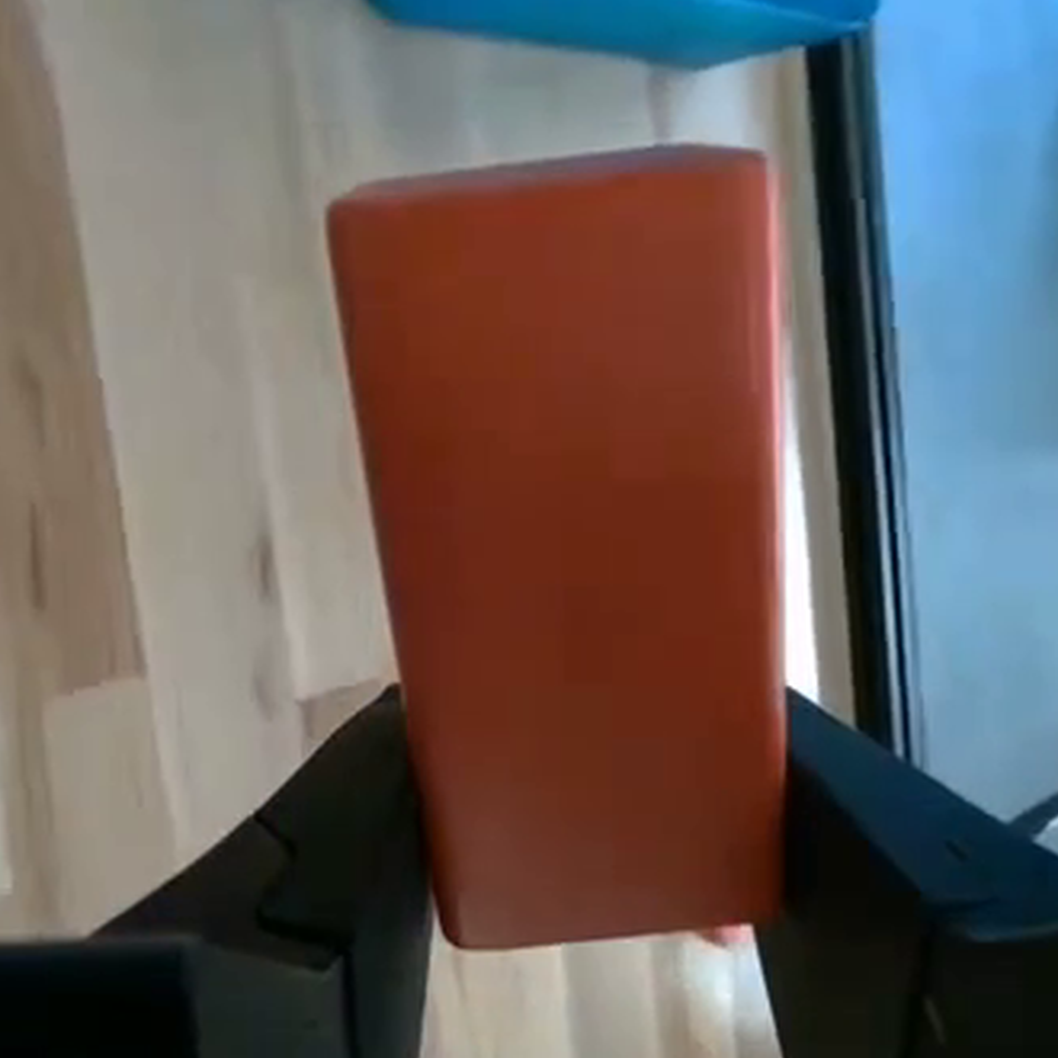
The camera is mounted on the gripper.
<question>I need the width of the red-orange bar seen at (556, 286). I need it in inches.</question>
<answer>1.2</answer>
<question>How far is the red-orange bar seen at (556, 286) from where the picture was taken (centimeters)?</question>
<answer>7.2</answer>
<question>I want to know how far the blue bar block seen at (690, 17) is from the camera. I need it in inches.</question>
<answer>13.7</answer>
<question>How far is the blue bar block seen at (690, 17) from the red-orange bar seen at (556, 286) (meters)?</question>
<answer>0.325</answer>
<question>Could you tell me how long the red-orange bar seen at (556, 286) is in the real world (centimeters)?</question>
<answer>6.2</answer>
